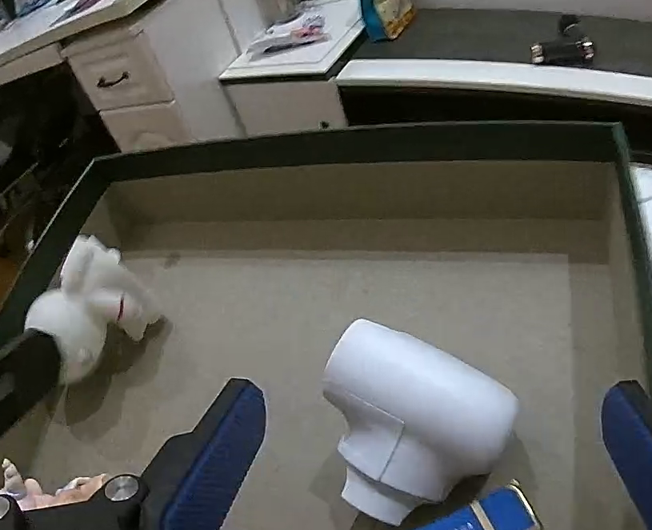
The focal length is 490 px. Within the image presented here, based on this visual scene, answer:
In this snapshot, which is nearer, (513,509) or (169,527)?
(169,527)

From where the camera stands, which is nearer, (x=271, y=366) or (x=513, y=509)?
(x=513, y=509)

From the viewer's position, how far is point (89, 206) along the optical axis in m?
0.264

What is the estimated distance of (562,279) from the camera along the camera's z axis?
18.9cm

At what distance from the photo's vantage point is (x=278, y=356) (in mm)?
209

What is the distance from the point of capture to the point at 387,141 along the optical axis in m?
0.205

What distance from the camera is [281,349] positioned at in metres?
0.211

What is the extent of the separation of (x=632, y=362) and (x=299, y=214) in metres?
0.171

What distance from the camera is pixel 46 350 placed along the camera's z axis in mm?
191

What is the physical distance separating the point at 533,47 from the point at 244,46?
0.693m

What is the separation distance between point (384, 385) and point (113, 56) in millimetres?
1058

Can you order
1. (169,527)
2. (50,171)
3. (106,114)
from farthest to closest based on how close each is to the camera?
1. (50,171)
2. (106,114)
3. (169,527)

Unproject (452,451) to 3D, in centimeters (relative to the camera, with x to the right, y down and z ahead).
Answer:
(3.3, 5.2, 12.7)

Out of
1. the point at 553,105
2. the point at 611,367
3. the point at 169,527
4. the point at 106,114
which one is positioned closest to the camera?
the point at 169,527

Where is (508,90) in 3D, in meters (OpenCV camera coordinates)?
(0.318, -0.316, 0.804)

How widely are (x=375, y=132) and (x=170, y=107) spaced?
93.4 cm

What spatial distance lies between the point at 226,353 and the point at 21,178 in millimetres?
1684

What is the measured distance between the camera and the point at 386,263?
0.222 metres

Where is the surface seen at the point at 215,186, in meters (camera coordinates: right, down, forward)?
(-0.059, -0.040, 0.252)

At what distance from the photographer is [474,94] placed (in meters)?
0.845

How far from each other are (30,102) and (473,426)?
72.67 inches

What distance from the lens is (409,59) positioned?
944 millimetres

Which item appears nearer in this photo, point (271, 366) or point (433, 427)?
point (433, 427)
